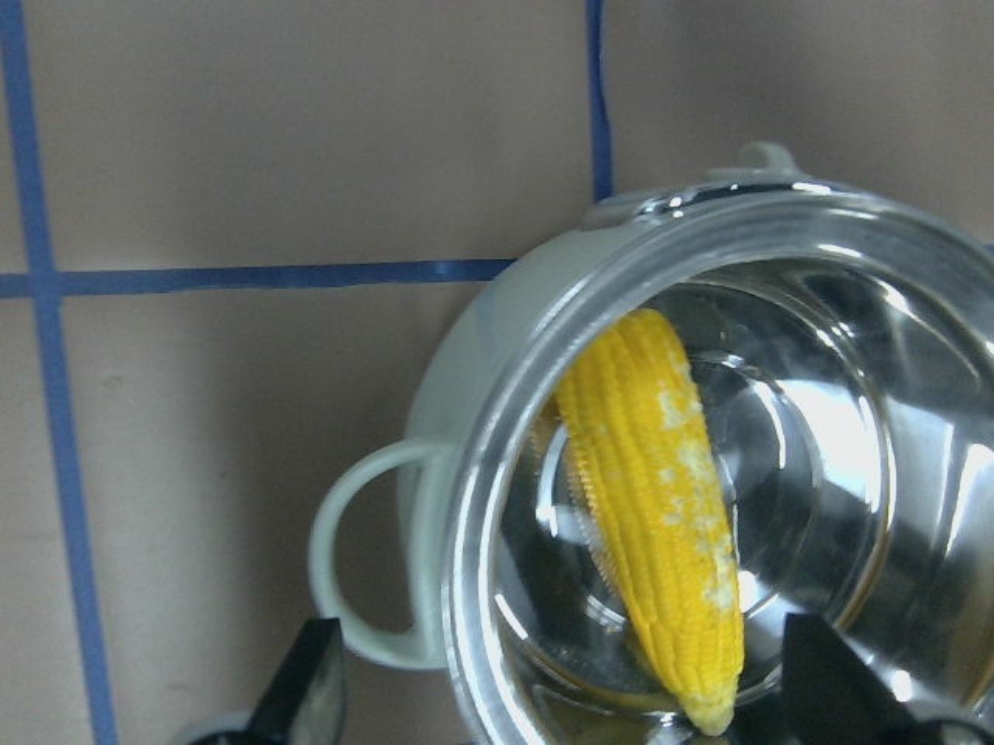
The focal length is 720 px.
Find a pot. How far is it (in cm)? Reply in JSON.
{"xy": [830, 311], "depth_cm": 31.5}
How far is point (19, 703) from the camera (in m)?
0.328
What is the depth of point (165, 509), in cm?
32.9
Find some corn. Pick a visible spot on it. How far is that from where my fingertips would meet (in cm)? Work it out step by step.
Where the fingertips would meet: pixel (557, 633), depth: about 16.0 cm
Corn: pixel (626, 396), depth: about 26.9 cm
Forward = object depth - fingertip depth = 26.9 - 16.0 = 10.9 cm
Right of the fingertips: about 3.4 cm
Down from the fingertips: about -5.0 cm
Total distance = sqrt(forward^2 + right^2 + down^2) = sqrt(10.9^2 + 3.4^2 + (-5.0)^2) = 12.5 cm
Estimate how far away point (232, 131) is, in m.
0.323
